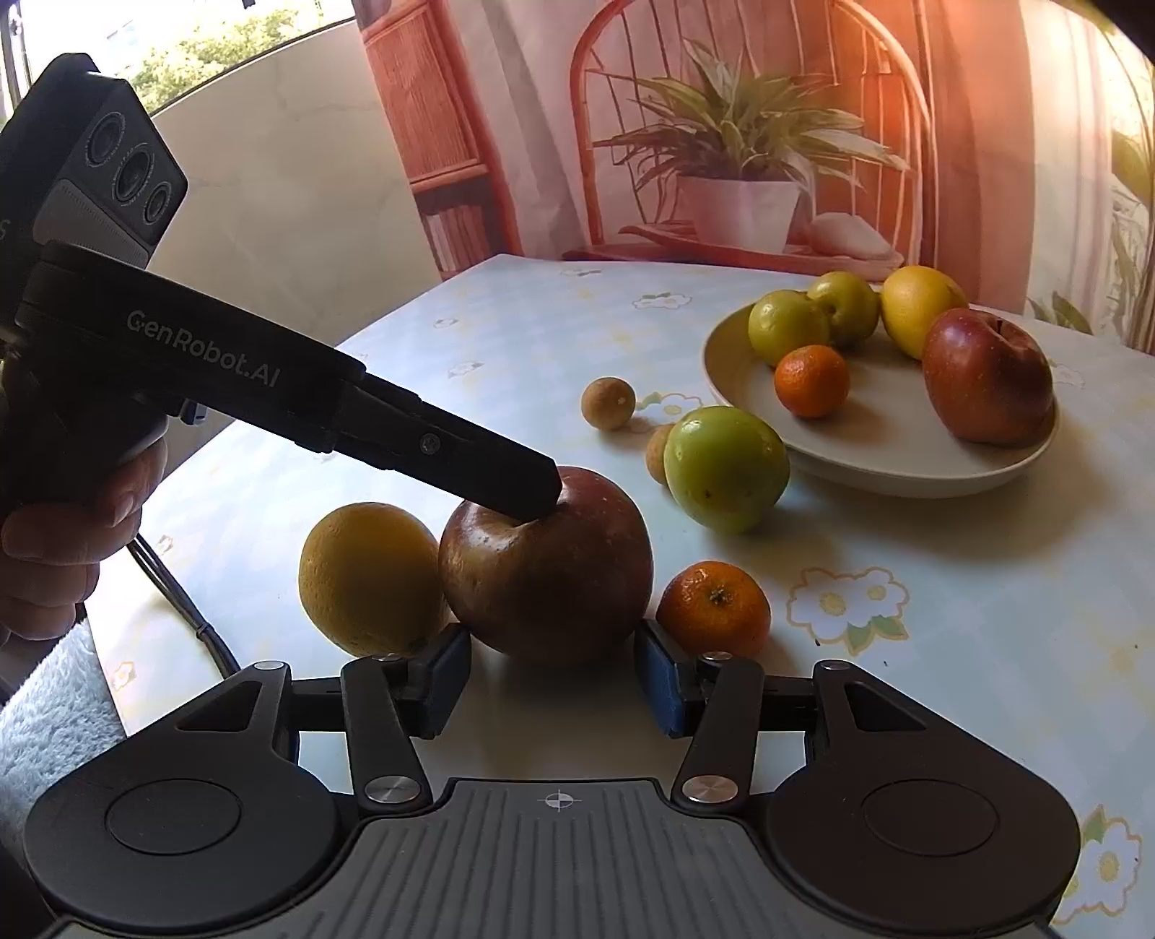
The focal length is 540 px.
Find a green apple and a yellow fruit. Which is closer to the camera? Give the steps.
Green apple: at (728, 464), depth ~ 17.8 cm
Yellow fruit: at (916, 295), depth ~ 23.0 cm
Comparison: 17.8 < 23.0
Closer: green apple
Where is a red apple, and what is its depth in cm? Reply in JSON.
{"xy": [984, 370], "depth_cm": 16.4}
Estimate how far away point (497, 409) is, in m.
0.318
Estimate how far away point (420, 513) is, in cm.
25.9
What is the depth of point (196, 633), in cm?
22.3
